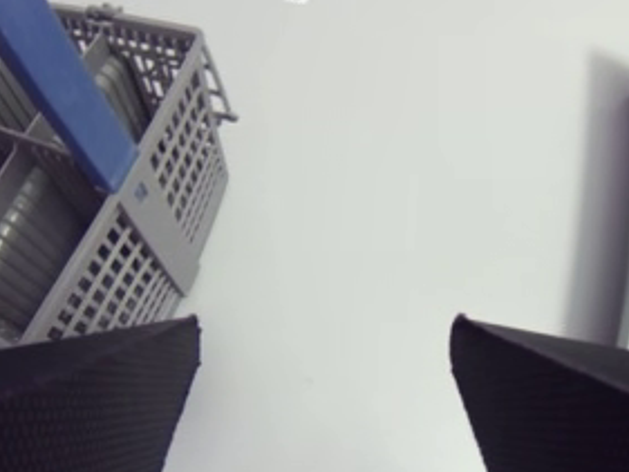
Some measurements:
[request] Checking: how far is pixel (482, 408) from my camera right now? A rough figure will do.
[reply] around 9 cm
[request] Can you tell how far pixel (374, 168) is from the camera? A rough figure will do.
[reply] around 31 cm
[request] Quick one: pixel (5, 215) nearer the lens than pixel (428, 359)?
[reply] yes
